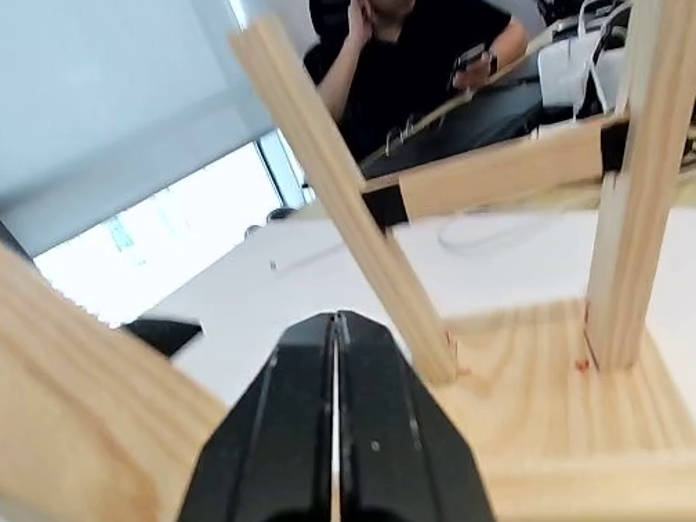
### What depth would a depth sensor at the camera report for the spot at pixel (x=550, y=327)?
About 11.6 inches

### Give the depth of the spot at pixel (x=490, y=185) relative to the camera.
About 8.2 inches

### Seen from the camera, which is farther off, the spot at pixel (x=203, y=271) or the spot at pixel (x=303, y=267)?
The spot at pixel (x=203, y=271)

